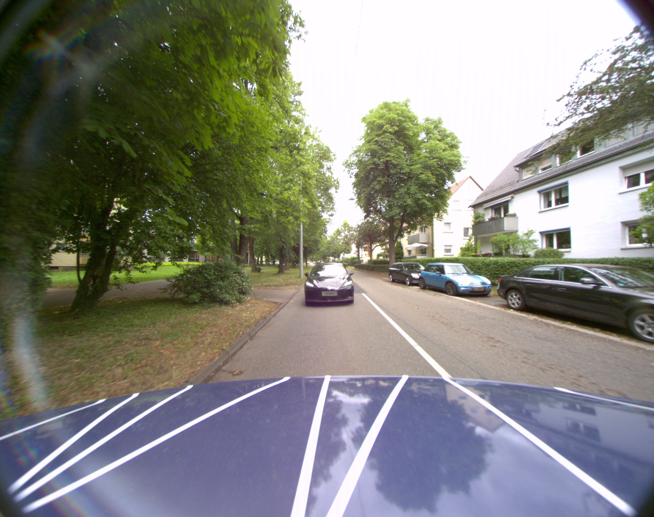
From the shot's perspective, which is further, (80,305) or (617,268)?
(617,268)

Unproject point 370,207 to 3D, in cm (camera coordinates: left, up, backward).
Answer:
(-480, 616, -2623)

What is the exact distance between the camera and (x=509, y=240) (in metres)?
15.9

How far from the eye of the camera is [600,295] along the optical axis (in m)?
4.76

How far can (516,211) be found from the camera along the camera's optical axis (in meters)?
17.7

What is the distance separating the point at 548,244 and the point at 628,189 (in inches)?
177

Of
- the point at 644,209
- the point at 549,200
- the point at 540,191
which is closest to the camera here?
the point at 644,209

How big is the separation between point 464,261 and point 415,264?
3.20 metres

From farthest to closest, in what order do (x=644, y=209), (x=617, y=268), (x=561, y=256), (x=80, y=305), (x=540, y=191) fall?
(x=540, y=191) > (x=561, y=256) > (x=644, y=209) > (x=617, y=268) > (x=80, y=305)

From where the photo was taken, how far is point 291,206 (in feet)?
41.9

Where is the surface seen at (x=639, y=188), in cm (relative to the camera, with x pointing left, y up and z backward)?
(-1544, 359, -1140)

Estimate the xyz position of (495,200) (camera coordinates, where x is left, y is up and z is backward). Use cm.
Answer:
(-1416, 509, -1946)

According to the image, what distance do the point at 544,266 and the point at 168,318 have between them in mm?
12622

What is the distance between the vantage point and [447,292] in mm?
9963

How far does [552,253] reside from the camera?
1396cm

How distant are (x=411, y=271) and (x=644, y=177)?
14119 millimetres

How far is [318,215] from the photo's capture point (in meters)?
37.6

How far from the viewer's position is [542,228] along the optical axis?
15747 mm

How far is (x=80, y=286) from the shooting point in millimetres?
5959

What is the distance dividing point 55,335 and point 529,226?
23763mm

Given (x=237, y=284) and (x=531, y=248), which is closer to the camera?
(x=237, y=284)

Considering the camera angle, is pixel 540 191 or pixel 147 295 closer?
pixel 147 295

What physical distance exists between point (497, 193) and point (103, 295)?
25560mm
